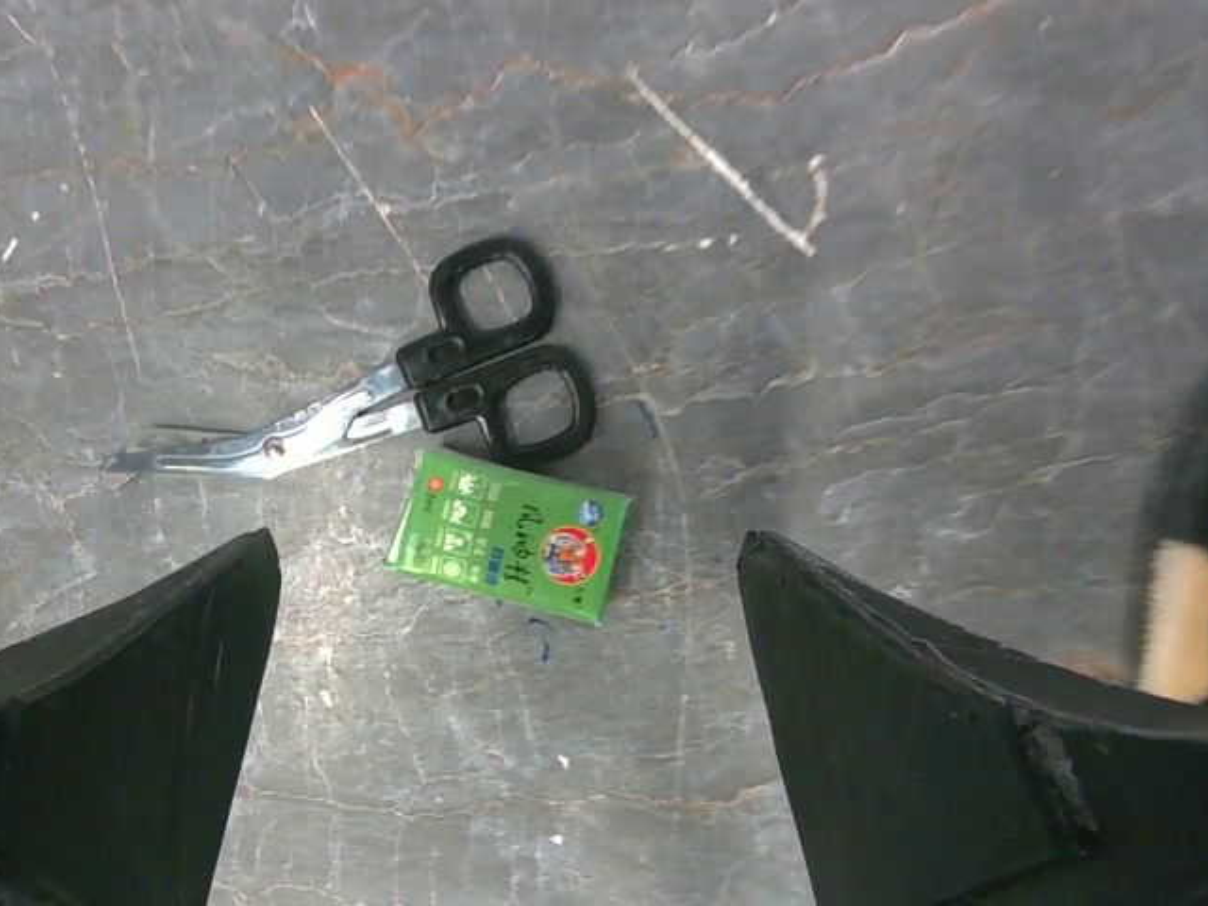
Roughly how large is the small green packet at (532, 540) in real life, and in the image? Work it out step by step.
Physical size ≈ 5.7 cm
Opposite edges: (404, 508), (615, 561)
Size in pixels = sqrt((615 - 404)^2 + (561 - 508)^2) = 218 px
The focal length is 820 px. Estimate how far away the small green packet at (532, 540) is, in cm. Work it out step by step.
Distance = focal length * physical size / size in pixels = 820 * 5.7 / 218 = 21.4 cm
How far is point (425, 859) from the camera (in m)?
0.244
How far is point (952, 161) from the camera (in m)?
0.210
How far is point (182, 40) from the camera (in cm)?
23.3
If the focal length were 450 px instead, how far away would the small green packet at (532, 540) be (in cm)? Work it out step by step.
Distance = focal length * physical size / size in pixels = 450 * 5.7 / 218 = 11.8 cm
